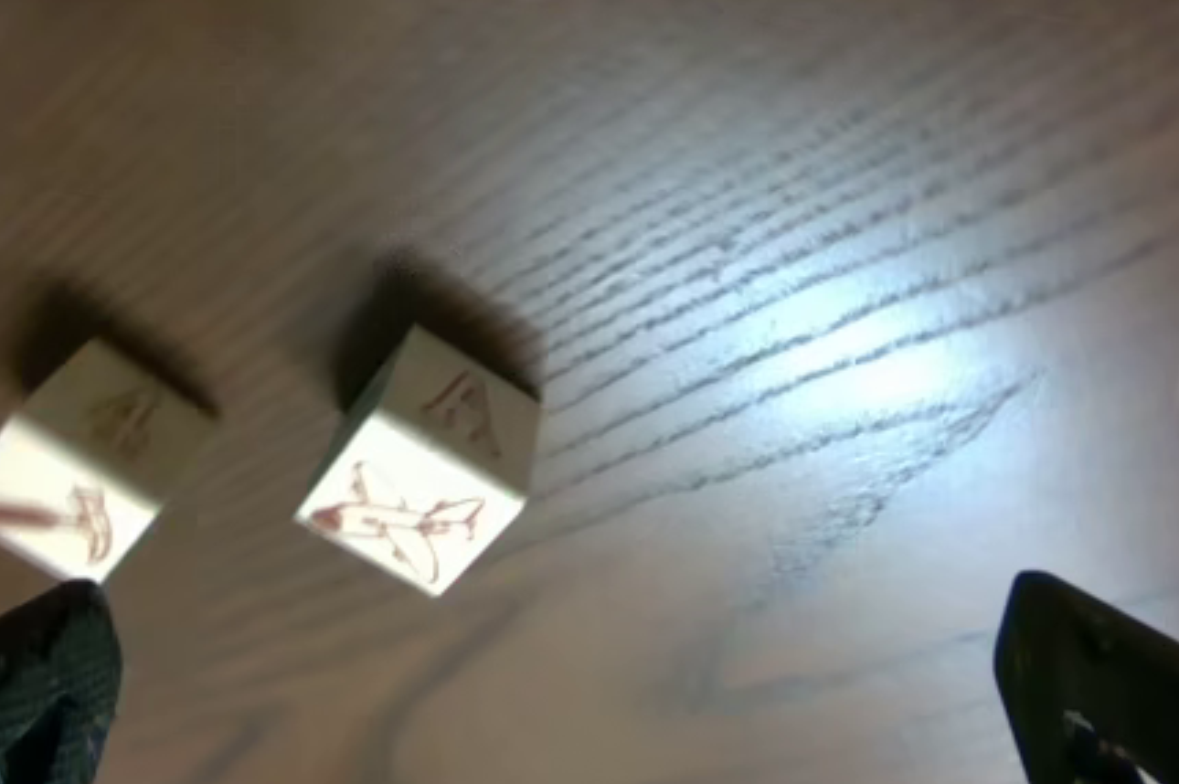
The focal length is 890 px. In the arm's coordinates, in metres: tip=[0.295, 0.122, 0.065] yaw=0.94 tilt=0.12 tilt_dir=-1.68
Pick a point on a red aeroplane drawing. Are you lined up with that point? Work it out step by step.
Red aeroplane drawing: at (374, 519)
Spot straight below the gripper: (586, 324)
Gap right in the picture ~ -0.033 m
Gap up in the picture ~ -0.026 m
Picture right, in the arm's axes = (cos(yaw), sin(yaw)) = (cos(0.94), sin(0.94)) = (0.590, 0.808)
Picture up, in the arm's axes = (-sin(yaw), cos(yaw)) = (-0.808, 0.590)
Move = gap right * picture right + gap up * picture up = -0.033 * (0.590, 0.808) + (-0.026) * (-0.808, 0.590) = (0.002, -0.042) m
Goal = tip + move = (0.295, 0.122) + (0.002, -0.042) = (0.297, 0.080) m
Length of the move = sqrt(0.002**2 + (-0.042)**2) = 0.042 m
Lined up (within 0.02 m)? 0.042 >= 0.02, so no
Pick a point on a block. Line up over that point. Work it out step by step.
Block: at (423, 478)
Spot straight below the gripper: (586, 324)
Gap right in the picture ~ -0.025 m
Gap up in the picture ~ -0.015 m
Picture right, in the arm's axes = (cos(yaw), sin(yaw)) = (cos(0.94), sin(0.94)) = (0.590, 0.808)
Picture up, in the arm's axes = (-sin(yaw), cos(yaw)) = (-0.808, 0.590)
Move = gap right * picture right + gap up * picture up = -0.025 * (0.590, 0.808) + (-0.015) * (-0.808, 0.590) = (-0.003, -0.029) m
Goal = tip + move = (0.295, 0.122) + (-0.003, -0.029) = (0.292, 0.093) m
Length of the move = sqrt((-0.003)**2 + (-0.029)**2) = 0.029 m
Lined up already (within 0.02 m)? 0.029 >= 0.02, so no
